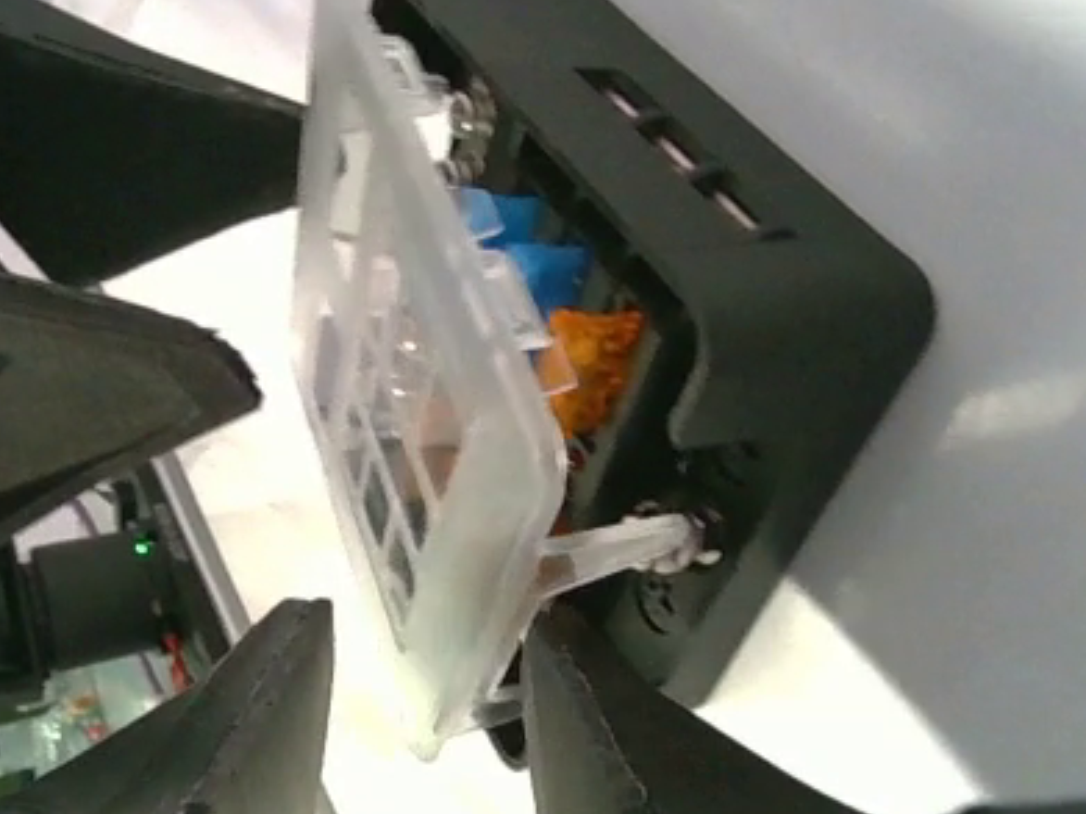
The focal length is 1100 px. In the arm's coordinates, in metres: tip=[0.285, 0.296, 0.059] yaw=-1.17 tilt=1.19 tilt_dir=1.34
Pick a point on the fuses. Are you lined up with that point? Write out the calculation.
Fuses: pixel (565, 345)
Going straight down, the gripper lands at: (438, 616)
Error right in the picture ≈ 0.013 m
Error up in the picture ≈ 0.038 m
Picture right, in the arm's axes = (cos(yaw), sin(yaw)) = (cos(-1.17), sin(-1.17)) = (0.390, -0.921)
Picture up, in the arm's axes = (-sin(yaw), cos(yaw)) = (0.921, 0.390)
Move = error right · picture right + error up · picture up = 0.013 · (0.390, -0.921) + 0.038 · (0.921, 0.390) = (0.040, 0.003) m
New position = tip + move = (0.285, 0.296) + (0.040, 0.003) = (0.325, 0.299) m
Length of the move = √(0.040² + 0.003²) = 0.040 m
Lined up (within 0.02 m)? 0.040 ≥ 0.02, so no
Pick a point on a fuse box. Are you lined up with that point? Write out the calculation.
Fuse box: pixel (773, 290)
Going straight down, the gripper lands at: (438, 616)
Error right in the picture ≈ 0.039 m
Error up in the picture ≈ 0.048 m
Picture right, in the arm's axes = (cos(yaw), sin(yaw)) = (cos(-1.17), sin(-1.17)) = (0.390, -0.921)
Picture up, in the arm's axes = (-sin(yaw), cos(yaw)) = (0.921, 0.390)
Move = error right · picture right + error up · picture up = 0.039 · (0.390, -0.921) + 0.048 · (0.921, 0.390) = (0.059, -0.017) m
New position = tip + move = (0.285, 0.296) + (0.059, -0.017) = (0.344, 0.279) m
Length of the move = √(0.059² + (-0.017)²) = 0.061 m
Lined up (within 0.02 m)? 0.061 ≥ 0.02, so no
